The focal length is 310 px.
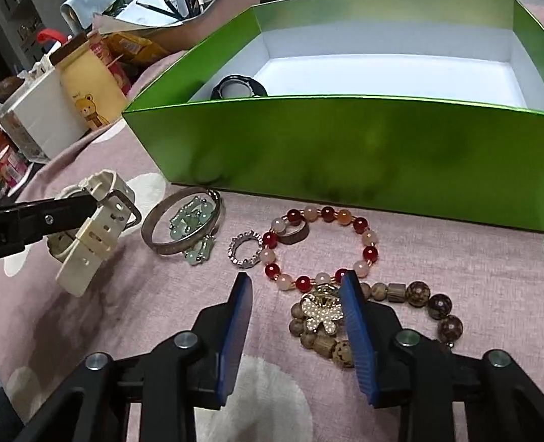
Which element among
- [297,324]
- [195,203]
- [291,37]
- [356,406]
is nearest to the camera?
[356,406]

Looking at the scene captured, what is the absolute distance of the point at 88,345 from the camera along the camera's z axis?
169 millimetres

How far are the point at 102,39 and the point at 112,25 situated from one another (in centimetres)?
4.2

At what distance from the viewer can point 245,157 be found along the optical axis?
0.172m

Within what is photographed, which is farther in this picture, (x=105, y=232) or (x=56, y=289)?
(x=56, y=289)

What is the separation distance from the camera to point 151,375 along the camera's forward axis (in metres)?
0.066

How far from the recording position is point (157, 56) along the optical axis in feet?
1.436

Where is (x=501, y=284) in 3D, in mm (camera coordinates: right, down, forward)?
(107, 32, 116)

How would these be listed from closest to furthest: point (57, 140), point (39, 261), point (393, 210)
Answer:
point (393, 210)
point (39, 261)
point (57, 140)

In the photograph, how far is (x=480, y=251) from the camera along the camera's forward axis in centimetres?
12.9

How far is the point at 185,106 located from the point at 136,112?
0.157 feet

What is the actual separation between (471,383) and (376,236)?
99 mm

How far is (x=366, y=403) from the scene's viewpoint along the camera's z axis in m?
0.109

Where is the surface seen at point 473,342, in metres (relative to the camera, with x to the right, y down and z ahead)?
(0.086, 0.055, 0.107)

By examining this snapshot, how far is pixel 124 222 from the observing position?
155 mm

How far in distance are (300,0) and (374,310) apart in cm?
29.6

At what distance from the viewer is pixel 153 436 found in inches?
1.91

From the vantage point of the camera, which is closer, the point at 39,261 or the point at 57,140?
the point at 39,261

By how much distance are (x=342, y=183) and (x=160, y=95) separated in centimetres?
15.5

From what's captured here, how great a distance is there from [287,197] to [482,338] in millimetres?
133

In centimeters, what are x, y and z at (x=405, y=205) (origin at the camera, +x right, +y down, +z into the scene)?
(6.9, -0.7, 15.1)

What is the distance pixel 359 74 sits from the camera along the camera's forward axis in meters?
0.254

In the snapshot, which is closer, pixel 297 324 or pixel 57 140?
pixel 297 324
